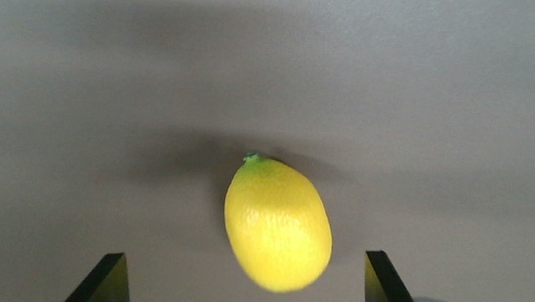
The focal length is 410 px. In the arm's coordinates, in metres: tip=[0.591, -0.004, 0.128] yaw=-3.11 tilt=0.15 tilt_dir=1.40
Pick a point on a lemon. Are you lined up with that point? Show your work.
Lemon: pixel (278, 224)
Spot straight below the gripper: (259, 169)
Error right in the picture ≈ 0.012 m
Error up in the picture ≈ -0.024 m
Picture right, in the arm's axes = (cos(yaw), sin(yaw)) = (cos(-3.11), sin(-3.11)) = (-1.000, -0.032)
Picture up, in the arm's axes = (-sin(yaw), cos(yaw)) = (0.032, -1.000)
Move = error right × picture right + error up × picture up = 0.012 × (-1.000, -0.032) + (-0.024) × (0.032, -1.000) = (-0.013, 0.024) m
New position = tip + move = (0.591, -0.004) + (-0.013, 0.024) = (0.578, 0.020) m
Distance to move = √((-0.013)² + 0.024²) = 0.027 m
Lined up (within 0.02 m)? 0.027 ≥ 0.02, so no
